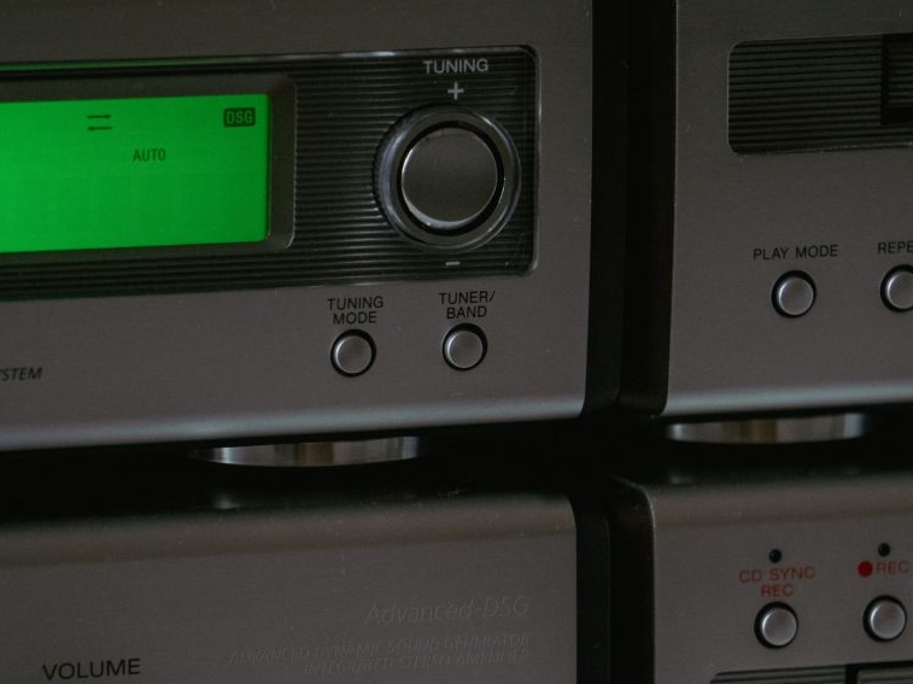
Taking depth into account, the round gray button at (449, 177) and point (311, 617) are 9 centimetres apart.
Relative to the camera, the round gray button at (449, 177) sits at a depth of 42 centimetres.
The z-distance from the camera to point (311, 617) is 42 centimetres.
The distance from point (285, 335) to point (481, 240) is 4 centimetres.
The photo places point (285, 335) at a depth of 42 centimetres.
